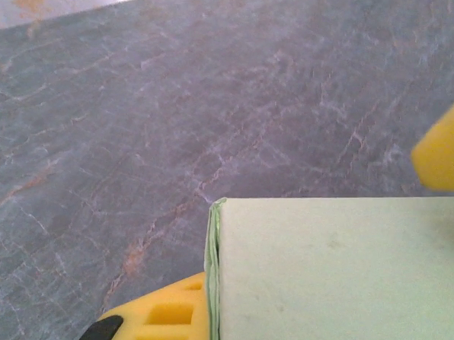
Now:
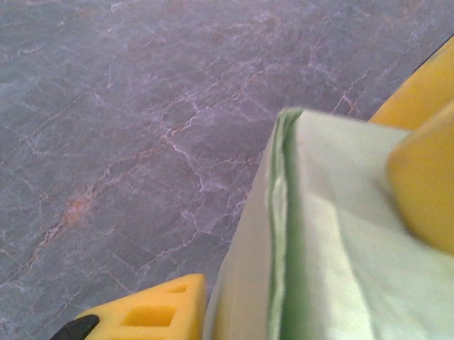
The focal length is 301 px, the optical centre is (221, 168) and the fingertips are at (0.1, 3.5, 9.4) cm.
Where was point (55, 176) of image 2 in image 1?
[113, 232]
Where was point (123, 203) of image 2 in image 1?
[168, 253]
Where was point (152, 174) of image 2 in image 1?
[189, 226]
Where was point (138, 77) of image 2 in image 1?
[170, 133]
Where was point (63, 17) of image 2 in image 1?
[103, 82]
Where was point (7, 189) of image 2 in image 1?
[78, 247]
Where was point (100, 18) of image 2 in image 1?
[133, 78]
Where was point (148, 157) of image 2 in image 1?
[184, 210]
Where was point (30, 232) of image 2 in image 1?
[99, 283]
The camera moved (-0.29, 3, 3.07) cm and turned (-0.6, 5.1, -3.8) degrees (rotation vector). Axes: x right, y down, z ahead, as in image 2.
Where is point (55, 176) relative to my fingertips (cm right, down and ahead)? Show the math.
Same point in image 1: (113, 232)
Lens distortion: small
With the camera's turn undone = (113, 232) rotated by (0.6, -5.1, 3.8) degrees = (78, 223)
Parallax in y = 223 - 176 = 47 px
Pixels from centre = 223 - 168 = 55 px
Depth = (focal length * move down - pixels from centre * move ahead) / parallax = (301 * 3 - 55 * 3.07) / 47 = (903 - 168.85) / 47 = 734.15 / 47 = 15.6 cm
Right of the camera = (x - centre x) * depth / focal length = (55 - 221) * 15.6 / 301 = -8.6 cm
Down from the camera = (y - centre y) * depth / focal length = (176 - 168) * 15.6 / 301 = 0.4 cm
Offset = (right, down, depth) - fingertips = (-8.6, 0.4, 15.6) - (0.1, 3.5, 9.4) = (-8.7, -3.1, 6.2) cm
Between the fingers? no
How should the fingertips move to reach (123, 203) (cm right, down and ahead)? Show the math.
Same point in image 1: (168, 253)
Lens distortion: small
With the camera's turn undone = (168, 253) rotated by (0.6, -5.1, 3.8) degrees = (135, 247)
Parallax in y = 247 - 203 = 44 px
Pixels from centre = 247 - 168 = 79 px
Depth = (focal length * move down - pixels from centre * move ahead) / parallax = (301 * 3 - 79 * 3.07) / 44 = (903 - 242.53) / 44 = 660.47 / 44 = 15.0 cm
Right of the camera = (x - centre x) * depth / focal length = (123 - 221) * 15.0 / 301 = -4.9 cm
Down from the camera = (y - centre y) * depth / focal length = (203 - 168) * 15.0 / 301 = 1.7 cm
Offset = (right, down, depth) - fingertips = (-4.9, 1.7, 15.0) - (0.1, 3.5, 9.4) = (-5.0, -1.8, 5.6) cm
Between the fingers? no
